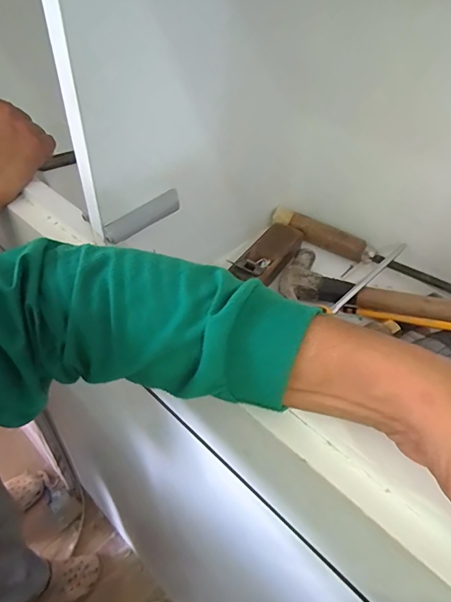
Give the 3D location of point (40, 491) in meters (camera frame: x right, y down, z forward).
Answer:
(-0.597, 0.613, 1.365)

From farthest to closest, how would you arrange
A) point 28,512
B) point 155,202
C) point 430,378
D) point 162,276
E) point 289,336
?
point 28,512
point 155,202
point 162,276
point 289,336
point 430,378

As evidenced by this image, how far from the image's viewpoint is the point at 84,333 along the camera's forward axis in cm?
25.0

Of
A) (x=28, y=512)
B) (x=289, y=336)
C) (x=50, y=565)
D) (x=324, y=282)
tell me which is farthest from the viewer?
(x=28, y=512)

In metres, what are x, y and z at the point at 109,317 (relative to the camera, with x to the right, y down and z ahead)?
(-0.069, 0.010, 0.248)

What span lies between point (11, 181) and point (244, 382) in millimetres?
310

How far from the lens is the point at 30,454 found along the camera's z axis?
1.416 metres

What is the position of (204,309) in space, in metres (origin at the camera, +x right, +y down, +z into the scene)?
(-0.012, 0.005, 0.242)

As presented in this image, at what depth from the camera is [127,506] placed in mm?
1299

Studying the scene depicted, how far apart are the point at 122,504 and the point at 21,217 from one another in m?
1.152

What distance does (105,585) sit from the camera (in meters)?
1.246

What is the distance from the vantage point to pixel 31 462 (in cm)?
142.1

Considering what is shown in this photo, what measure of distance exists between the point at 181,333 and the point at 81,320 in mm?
60

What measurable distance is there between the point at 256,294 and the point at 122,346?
83mm

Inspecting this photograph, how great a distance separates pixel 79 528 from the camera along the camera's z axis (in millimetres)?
1335

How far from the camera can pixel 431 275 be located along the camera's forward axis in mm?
472

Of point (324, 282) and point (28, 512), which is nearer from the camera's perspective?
point (324, 282)

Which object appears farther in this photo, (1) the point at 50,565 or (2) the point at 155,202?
(1) the point at 50,565

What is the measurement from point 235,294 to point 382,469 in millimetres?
137

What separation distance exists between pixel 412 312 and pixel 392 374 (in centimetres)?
23.3

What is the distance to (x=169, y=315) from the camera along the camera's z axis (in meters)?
0.245

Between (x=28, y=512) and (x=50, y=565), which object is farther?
(x=28, y=512)

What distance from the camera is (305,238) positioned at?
0.517 meters
